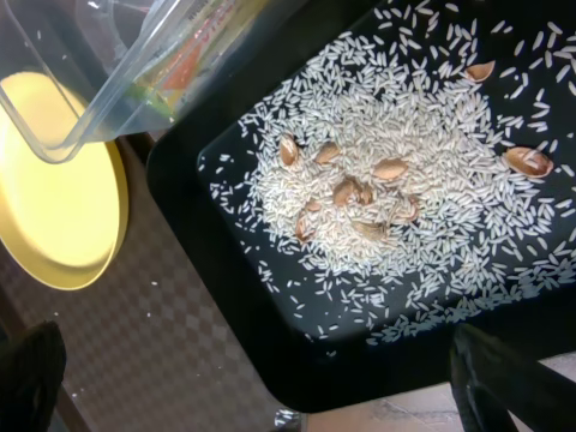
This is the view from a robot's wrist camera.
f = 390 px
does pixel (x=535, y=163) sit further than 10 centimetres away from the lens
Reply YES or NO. YES.
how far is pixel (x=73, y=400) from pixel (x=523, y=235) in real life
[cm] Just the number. 44.7
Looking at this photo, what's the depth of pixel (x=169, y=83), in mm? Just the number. 227
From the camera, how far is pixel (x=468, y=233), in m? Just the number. 0.208
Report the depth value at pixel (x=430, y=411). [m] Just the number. 0.243
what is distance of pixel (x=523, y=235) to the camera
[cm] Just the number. 19.9
